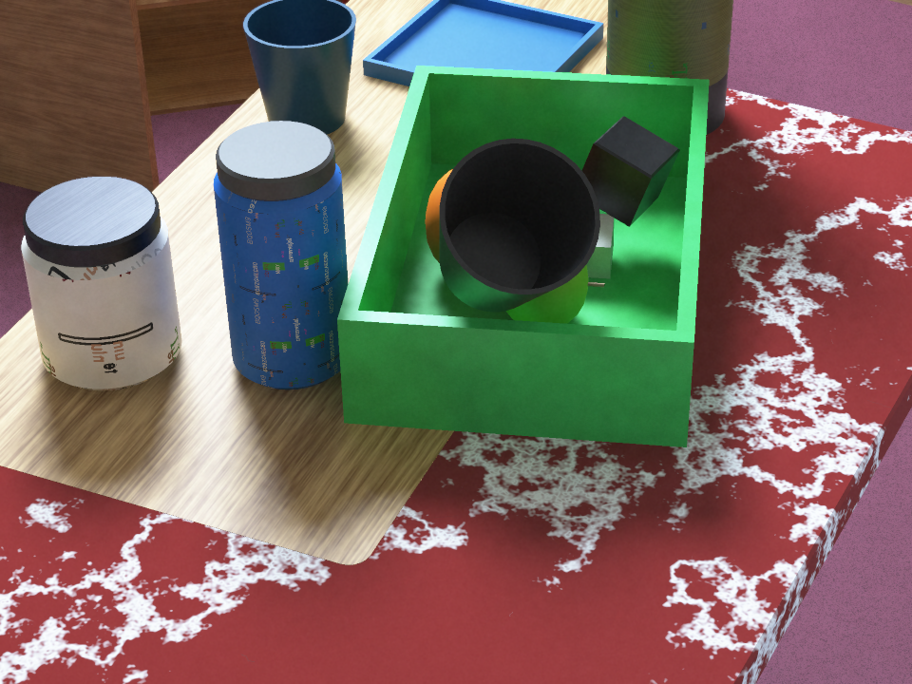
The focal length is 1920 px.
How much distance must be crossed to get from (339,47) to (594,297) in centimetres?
27.9

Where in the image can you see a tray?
(484, 40)

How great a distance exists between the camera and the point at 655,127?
1.312 m

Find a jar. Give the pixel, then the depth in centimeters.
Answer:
(281,252), 108.6 centimeters

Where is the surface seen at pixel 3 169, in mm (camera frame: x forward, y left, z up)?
(2651, 625, 238)

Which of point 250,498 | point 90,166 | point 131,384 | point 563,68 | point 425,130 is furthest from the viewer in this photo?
point 90,166

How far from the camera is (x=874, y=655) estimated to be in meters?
1.917

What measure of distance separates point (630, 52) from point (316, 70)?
0.221m

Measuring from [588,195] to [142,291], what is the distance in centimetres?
26.6

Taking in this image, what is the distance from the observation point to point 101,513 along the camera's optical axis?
41.96 inches

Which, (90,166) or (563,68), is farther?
(90,166)

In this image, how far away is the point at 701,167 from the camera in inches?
47.45

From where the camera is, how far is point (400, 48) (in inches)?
58.73

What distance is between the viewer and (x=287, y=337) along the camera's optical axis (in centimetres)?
112.2

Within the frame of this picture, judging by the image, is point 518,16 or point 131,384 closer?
point 131,384

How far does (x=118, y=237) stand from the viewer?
3.604ft

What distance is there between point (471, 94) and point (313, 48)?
0.385ft

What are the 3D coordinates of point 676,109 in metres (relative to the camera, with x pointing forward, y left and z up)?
(1.302, -0.150, 0.158)

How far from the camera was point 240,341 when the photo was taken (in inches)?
44.82
